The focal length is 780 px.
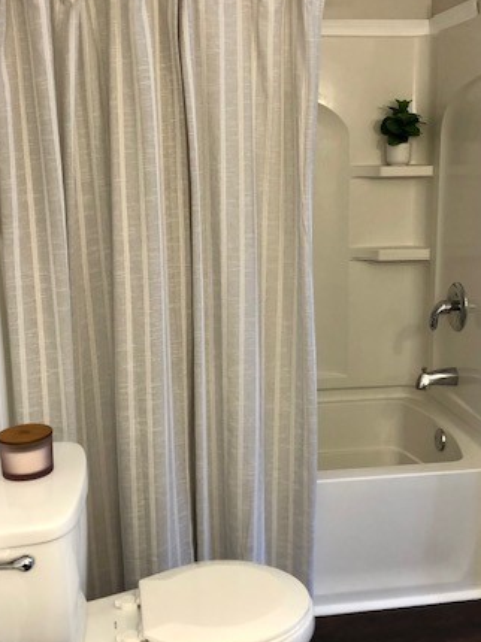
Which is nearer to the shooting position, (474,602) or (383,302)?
(474,602)

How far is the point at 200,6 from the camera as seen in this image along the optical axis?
2004mm

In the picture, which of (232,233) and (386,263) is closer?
(232,233)

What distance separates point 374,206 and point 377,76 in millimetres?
512

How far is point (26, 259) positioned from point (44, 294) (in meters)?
0.10

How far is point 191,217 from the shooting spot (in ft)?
6.89

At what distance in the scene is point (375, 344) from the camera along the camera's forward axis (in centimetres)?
326

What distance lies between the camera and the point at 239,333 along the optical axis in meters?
2.14

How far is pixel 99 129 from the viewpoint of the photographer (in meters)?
2.04

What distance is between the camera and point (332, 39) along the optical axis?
300 centimetres

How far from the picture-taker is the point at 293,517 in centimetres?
234

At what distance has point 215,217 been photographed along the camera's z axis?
211 cm

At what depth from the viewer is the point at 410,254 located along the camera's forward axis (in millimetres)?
3089

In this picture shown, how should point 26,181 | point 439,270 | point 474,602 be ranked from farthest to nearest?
point 439,270, point 474,602, point 26,181

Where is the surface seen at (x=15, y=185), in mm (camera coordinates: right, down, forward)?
(-566, -341, 1981)

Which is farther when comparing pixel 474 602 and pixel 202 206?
pixel 474 602

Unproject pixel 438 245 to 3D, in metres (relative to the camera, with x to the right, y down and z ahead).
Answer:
(0.79, -0.30, 3.07)

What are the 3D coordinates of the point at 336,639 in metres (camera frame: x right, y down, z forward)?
(0.29, 0.97, 2.36)

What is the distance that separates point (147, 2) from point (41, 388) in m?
1.04

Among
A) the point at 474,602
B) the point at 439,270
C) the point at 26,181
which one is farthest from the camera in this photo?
the point at 439,270

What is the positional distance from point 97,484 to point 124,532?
160mm

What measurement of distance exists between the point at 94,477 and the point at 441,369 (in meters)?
1.37

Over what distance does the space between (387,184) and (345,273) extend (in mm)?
403
